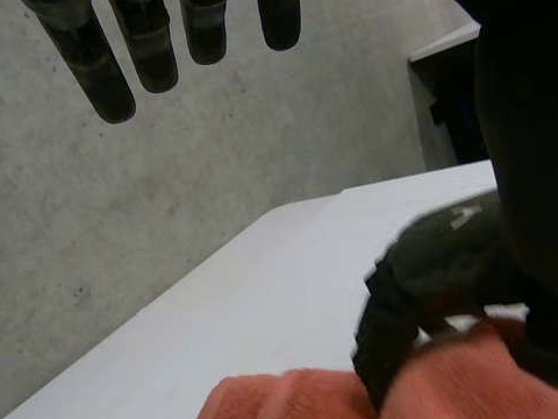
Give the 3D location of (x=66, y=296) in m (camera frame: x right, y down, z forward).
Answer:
(-0.292, 0.120, 0.633)

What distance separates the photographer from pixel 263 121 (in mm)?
1002

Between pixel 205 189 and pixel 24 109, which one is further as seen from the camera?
pixel 205 189

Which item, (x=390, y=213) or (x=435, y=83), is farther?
(x=435, y=83)

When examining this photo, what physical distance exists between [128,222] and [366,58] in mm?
993

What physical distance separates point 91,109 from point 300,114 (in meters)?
0.533

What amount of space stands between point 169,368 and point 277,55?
79.4cm

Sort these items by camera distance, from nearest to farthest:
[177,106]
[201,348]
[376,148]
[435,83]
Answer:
[201,348] → [177,106] → [376,148] → [435,83]

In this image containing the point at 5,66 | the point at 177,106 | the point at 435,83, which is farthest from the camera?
the point at 435,83

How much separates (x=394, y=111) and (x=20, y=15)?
1.155m

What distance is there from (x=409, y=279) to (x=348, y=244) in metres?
0.398

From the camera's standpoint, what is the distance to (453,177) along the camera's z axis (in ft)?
2.218

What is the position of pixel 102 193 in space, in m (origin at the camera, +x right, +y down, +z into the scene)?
(-0.264, -0.023, 0.696)

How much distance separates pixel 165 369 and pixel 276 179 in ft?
1.904

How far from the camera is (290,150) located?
106.1 cm

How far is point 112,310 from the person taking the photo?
0.679 meters

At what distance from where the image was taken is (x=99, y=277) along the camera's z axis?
67.1cm

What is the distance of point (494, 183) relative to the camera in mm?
596

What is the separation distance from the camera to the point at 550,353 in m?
0.190

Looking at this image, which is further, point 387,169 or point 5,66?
point 387,169

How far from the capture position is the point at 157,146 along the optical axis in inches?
30.85

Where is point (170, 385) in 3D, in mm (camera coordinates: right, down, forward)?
(-108, 175, 450)

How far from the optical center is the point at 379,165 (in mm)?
1386
